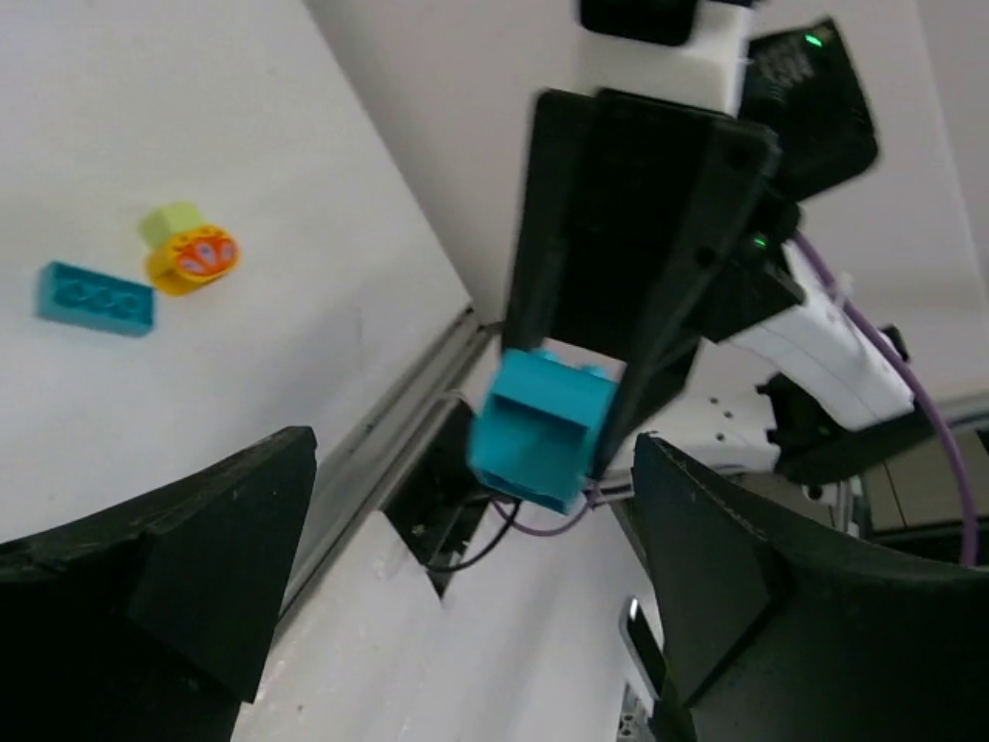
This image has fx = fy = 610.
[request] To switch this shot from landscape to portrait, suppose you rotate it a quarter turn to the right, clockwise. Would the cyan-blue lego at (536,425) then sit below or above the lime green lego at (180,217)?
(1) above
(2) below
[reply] 2
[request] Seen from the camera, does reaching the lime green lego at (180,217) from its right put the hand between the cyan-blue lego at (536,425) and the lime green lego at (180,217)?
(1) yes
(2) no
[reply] 1
